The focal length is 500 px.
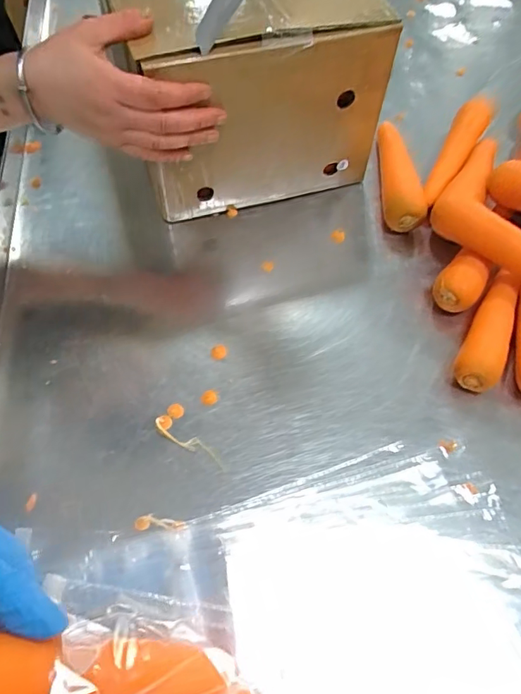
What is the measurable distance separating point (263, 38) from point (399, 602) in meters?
0.442

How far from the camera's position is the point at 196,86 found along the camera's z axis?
1.323 ft

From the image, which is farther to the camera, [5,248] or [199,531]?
[5,248]

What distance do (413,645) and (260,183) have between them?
43.4cm

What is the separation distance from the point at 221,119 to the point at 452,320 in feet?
0.928

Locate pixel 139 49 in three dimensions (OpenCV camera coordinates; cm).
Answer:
(-10.0, -24.6, 41.4)

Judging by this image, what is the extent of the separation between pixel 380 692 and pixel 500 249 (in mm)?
378

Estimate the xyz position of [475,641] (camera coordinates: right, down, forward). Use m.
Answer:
(0.144, 0.198, 0.336)

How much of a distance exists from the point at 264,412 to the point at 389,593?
0.538 feet

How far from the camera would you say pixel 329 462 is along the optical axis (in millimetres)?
404

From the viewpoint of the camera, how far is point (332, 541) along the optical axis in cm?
36.6

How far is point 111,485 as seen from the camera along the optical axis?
1.272 feet

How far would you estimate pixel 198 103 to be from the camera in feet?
1.355

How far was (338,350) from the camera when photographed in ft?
1.512

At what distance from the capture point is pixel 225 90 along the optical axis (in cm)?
42.7

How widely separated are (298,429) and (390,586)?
0.439 feet

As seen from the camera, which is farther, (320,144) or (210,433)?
(320,144)

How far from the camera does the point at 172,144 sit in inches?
17.15

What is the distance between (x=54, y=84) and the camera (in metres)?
0.398

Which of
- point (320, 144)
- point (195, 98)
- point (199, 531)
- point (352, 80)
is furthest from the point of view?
point (320, 144)

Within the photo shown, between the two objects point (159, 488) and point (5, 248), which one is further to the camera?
point (5, 248)

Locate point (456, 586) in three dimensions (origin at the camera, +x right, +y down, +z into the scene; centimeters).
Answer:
(13.9, 17.0, 35.5)

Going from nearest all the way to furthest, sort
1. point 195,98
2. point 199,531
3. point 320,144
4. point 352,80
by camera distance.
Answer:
point 199,531 → point 195,98 → point 352,80 → point 320,144
